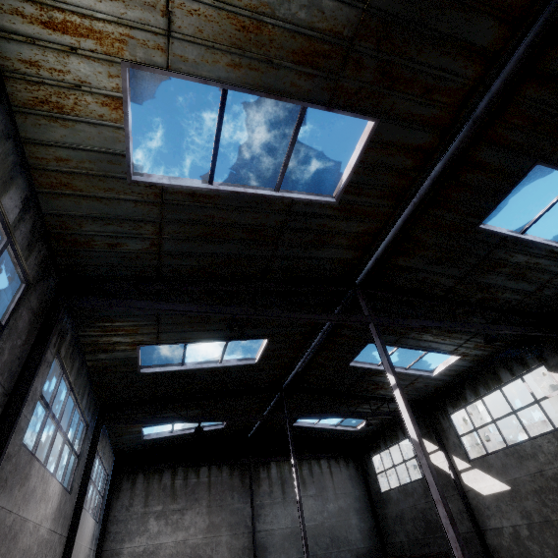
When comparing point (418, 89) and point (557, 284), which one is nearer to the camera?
point (418, 89)

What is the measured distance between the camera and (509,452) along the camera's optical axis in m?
13.2

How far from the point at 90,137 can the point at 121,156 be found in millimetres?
521

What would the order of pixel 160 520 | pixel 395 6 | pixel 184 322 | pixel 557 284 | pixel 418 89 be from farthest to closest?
pixel 160 520
pixel 557 284
pixel 184 322
pixel 418 89
pixel 395 6

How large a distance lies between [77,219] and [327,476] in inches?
869

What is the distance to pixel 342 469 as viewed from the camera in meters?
22.0

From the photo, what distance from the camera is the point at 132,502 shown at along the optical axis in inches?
693

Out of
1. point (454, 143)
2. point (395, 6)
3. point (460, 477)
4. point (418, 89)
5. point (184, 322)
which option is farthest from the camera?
point (460, 477)

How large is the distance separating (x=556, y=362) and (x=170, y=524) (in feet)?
65.1

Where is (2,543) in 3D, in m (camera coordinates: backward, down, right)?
(-5.88, 4.86, -5.10)

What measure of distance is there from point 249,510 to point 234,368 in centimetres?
1155

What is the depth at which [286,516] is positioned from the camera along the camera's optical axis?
19341 millimetres

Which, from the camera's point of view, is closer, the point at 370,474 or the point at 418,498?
the point at 418,498

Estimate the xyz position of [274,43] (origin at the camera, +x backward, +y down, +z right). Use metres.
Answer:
(-4.59, -3.55, -0.07)

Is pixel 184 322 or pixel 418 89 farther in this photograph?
pixel 184 322

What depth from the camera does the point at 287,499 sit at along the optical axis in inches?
783

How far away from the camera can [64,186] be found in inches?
217

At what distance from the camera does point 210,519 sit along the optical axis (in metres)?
18.2

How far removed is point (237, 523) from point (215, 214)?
63.0 ft

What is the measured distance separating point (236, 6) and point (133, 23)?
1.41 m

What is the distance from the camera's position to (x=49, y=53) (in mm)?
4070

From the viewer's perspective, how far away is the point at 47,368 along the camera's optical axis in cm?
698

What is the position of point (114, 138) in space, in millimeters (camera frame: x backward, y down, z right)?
(-5090, -2364, -2754)
